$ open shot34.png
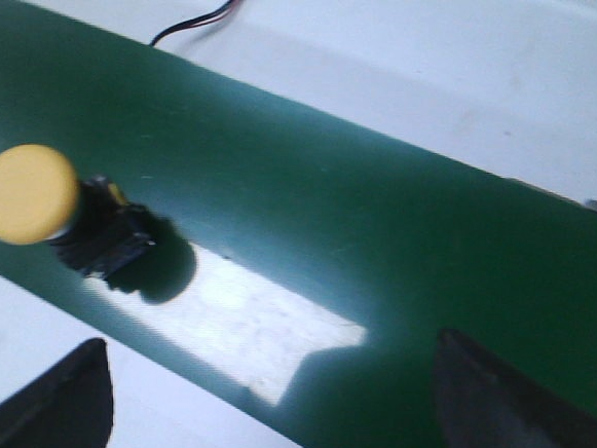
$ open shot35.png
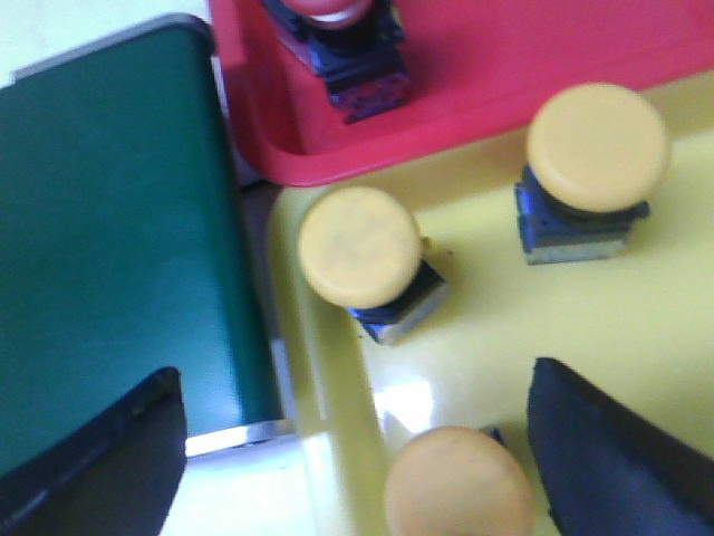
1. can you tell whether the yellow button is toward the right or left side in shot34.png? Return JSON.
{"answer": "left"}
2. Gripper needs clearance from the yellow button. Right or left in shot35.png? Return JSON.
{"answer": "left"}
